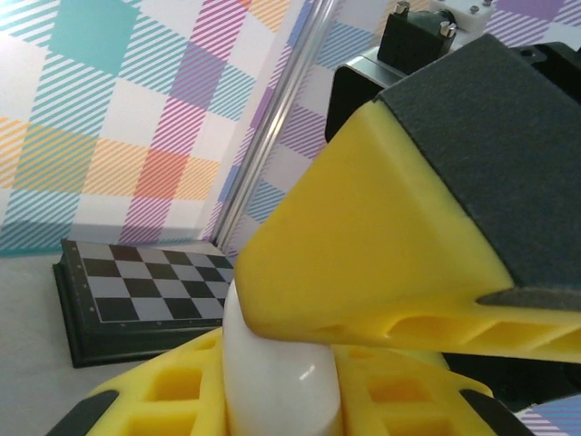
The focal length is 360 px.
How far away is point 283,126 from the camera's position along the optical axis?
30.22 inches

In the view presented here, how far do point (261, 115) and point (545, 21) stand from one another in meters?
0.502

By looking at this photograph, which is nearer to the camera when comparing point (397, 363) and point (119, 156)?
point (397, 363)

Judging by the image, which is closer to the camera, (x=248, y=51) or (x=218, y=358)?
(x=218, y=358)

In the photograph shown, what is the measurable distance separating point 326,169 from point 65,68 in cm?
49.0

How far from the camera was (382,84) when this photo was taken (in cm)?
12.7

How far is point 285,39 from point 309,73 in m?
0.082

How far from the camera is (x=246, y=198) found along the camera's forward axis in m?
0.802

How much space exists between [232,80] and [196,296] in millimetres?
392

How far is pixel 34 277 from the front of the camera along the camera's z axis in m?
0.433

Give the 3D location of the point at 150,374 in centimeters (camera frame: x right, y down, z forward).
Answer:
(-2.5, 2.8, 6.5)

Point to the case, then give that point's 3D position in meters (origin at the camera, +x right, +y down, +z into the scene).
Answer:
(280, 391), at (-0.001, 0.026, 0.054)

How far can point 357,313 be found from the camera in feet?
0.151

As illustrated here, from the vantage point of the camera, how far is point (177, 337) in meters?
0.408

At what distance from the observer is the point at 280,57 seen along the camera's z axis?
2.332ft

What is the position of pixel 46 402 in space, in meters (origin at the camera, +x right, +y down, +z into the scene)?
(-0.205, 0.158, 0.303)

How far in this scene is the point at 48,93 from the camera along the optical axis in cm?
42.3

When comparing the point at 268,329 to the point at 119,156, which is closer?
the point at 268,329
